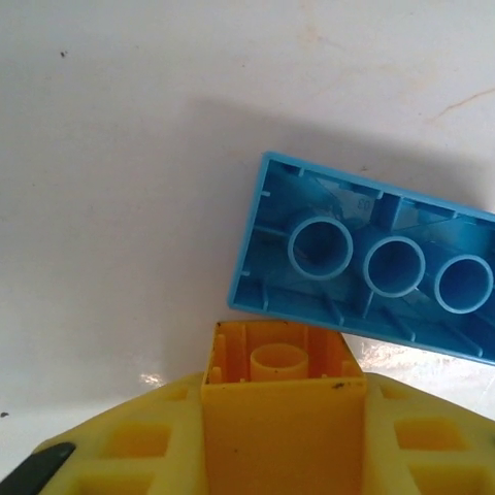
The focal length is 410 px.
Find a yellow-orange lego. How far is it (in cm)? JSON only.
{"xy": [278, 356], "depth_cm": 9.0}
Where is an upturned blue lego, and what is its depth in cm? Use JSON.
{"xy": [392, 257], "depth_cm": 8.8}
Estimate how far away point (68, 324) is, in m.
0.10
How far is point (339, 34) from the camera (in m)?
0.09
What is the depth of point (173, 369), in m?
0.11
